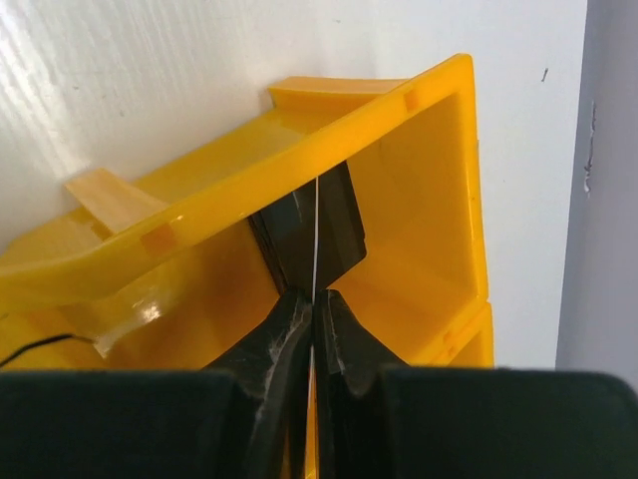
**What's the range from the camera to the point at (198,286)?
[a] 192 millimetres [b] 44 millimetres [c] 21 millimetres [d] 92 millimetres**
a

**Assess if the point at (539,235) is at a larger distance from the camera than the point at (34,335).
[a] No [b] Yes**
b

**The point at (572,113) and the point at (101,101): which is further from the camera?
[a] the point at (572,113) [b] the point at (101,101)**
a

